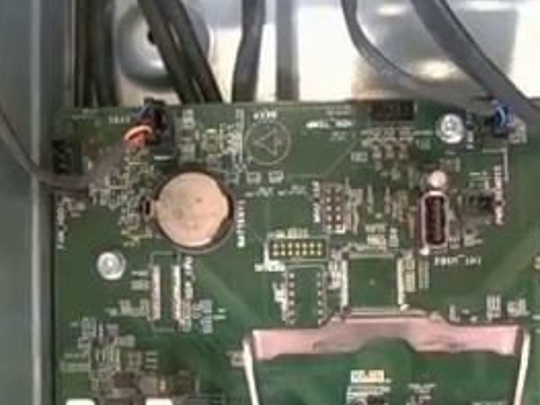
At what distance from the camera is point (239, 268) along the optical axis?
22.6cm

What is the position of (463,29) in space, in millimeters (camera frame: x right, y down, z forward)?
(41, -37, 176)

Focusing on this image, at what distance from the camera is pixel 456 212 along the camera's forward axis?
221mm

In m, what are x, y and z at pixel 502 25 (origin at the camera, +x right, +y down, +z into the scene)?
(0.069, -0.052, 0.242)

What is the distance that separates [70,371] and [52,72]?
8.4cm

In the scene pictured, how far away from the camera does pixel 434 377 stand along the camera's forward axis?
215mm

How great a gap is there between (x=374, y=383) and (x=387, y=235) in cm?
4.1

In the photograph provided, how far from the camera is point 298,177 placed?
0.747ft

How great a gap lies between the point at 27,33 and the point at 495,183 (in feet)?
0.43

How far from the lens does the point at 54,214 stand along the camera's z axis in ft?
0.77

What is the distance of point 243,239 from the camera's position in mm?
227

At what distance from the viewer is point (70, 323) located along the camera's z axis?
9.01 inches

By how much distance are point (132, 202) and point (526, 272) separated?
11.0 centimetres

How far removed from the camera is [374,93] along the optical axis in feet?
0.79

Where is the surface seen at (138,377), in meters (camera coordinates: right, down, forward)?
(-0.036, 0.048, 0.224)

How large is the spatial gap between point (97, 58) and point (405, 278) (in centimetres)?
11.3

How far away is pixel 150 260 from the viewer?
0.751ft

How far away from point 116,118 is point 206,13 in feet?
0.15
